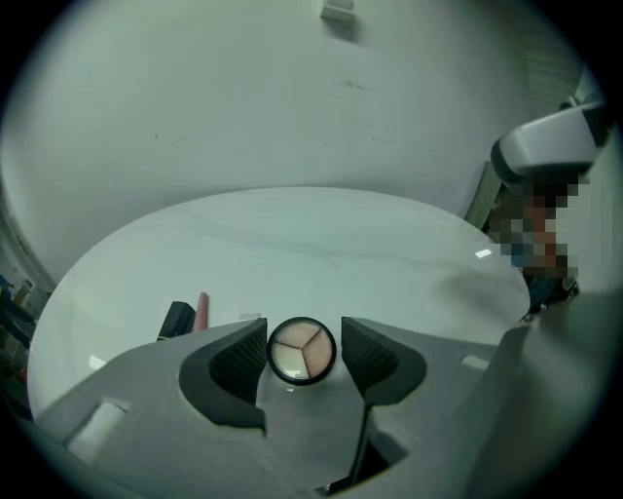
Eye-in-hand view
How far into the scene is the spot at (223,227), counting from the camera in cm? 24.4 cm
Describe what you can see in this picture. A gripper's two dark-padded jaws are on either side of a round three-colour makeup palette, over a glossy white table with a black item and a slim pink item on the left, a pale wall behind, and part of a white and black device at the right.
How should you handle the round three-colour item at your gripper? Grip it gently by its dark rim and keep it level, without pressing on the coloured sections.
how much further is the spot at (228,210) than the point at pixel (201,313) from the cam
Report lengths in cm. 19.2 cm
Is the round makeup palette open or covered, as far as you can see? Its three pans of colour are visible, so it looks open or has a clear cover.
